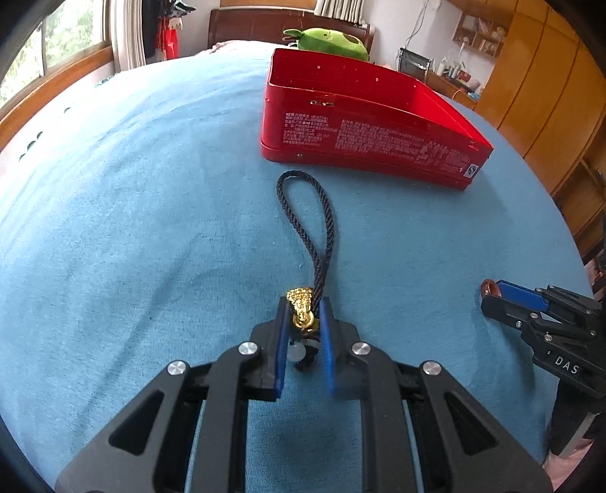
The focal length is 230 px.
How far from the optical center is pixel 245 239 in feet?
0.469

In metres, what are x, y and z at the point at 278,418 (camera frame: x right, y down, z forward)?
(-0.013, 0.084, 0.093)

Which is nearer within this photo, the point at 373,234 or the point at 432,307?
the point at 432,307

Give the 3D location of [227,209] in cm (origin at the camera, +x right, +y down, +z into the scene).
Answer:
(-5.3, -2.8, 15.3)

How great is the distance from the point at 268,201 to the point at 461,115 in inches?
11.17

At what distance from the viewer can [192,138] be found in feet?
0.636

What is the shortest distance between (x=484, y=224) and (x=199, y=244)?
0.280 metres

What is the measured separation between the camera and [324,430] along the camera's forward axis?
0.304ft

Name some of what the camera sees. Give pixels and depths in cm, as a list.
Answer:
- corded charm (306,241): 14.7 cm

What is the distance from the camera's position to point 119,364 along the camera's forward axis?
0.286ft

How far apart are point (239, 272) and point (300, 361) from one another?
60mm

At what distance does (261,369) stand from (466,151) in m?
0.256

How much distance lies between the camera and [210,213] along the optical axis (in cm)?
14.9

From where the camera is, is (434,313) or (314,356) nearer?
(314,356)

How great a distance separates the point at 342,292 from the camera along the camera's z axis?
0.447 ft

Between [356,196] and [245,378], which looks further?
[356,196]

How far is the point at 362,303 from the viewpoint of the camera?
134 millimetres

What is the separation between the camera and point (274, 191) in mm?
169
